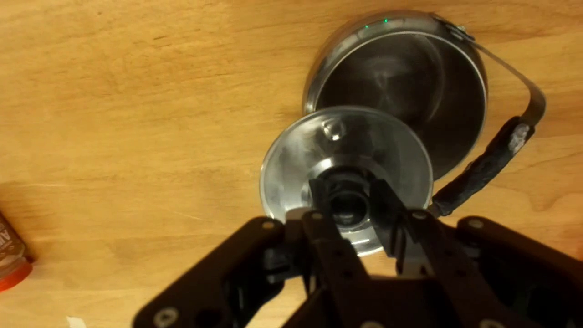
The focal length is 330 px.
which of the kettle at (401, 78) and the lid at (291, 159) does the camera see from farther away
kettle
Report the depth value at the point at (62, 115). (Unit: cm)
29.8
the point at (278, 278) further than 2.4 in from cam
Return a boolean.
true
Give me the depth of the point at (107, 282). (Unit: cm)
39.8
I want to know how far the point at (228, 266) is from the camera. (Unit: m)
0.096
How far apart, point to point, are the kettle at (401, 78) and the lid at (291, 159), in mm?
114
